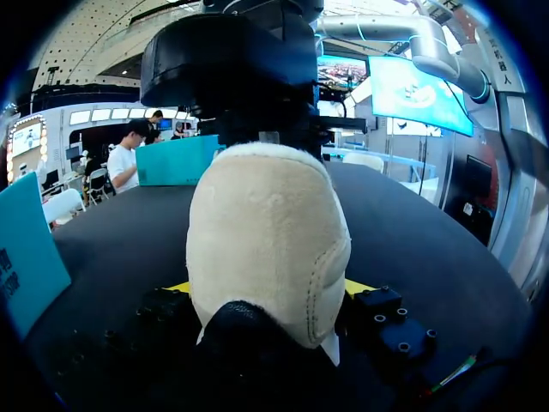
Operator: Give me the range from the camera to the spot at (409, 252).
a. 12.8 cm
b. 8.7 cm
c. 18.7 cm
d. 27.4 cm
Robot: c
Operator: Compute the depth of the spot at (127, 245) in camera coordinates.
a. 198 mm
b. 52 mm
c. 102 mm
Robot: a
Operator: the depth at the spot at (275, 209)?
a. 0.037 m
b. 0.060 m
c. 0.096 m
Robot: b
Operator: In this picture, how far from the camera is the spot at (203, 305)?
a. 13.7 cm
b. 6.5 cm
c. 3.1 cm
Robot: b
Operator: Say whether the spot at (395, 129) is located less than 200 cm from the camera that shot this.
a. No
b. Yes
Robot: a
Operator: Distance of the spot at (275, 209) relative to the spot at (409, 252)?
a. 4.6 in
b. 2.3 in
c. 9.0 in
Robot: c
